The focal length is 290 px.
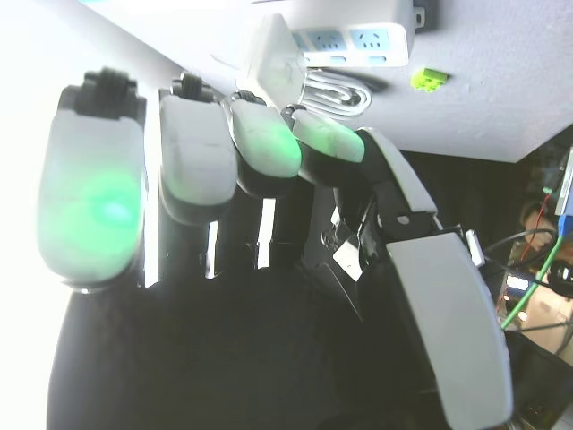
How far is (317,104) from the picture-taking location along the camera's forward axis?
1.407 ft

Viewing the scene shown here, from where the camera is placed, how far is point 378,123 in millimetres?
560
